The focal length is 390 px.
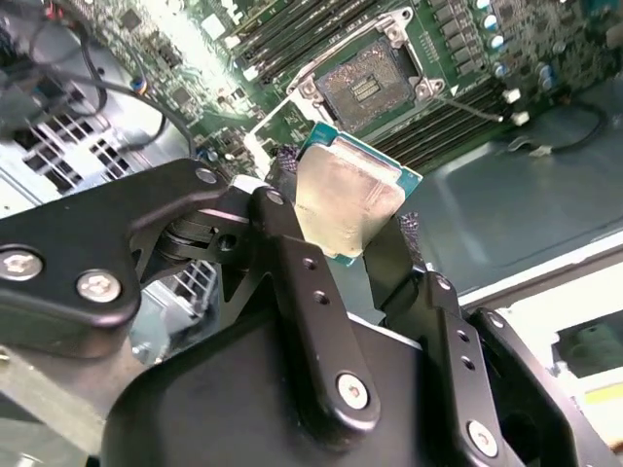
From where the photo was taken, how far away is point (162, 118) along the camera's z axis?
31.1cm

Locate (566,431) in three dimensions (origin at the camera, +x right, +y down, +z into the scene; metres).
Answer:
(0.055, 0.043, 0.082)

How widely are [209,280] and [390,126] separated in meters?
0.212

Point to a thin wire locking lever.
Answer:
[470, 107]

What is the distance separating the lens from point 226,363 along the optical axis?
0.208ft

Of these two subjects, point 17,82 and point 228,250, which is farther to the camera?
point 17,82

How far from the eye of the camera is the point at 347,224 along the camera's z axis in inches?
6.03

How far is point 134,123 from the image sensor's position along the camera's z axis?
1.066 ft

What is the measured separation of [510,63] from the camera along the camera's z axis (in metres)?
0.276

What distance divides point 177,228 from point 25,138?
23.6 centimetres

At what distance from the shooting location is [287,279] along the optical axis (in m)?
0.079

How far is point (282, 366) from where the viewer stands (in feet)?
0.224

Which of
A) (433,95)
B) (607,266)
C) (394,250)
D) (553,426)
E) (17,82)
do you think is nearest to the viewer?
(553,426)

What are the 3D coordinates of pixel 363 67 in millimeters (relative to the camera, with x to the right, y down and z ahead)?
(39, -118, 278)

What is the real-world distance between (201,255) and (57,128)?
0.258 meters

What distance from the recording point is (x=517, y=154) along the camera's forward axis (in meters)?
0.286

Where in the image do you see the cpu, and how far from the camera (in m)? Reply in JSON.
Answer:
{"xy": [356, 190], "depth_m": 0.144}

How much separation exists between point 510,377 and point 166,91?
293 mm

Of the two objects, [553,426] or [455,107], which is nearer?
[553,426]
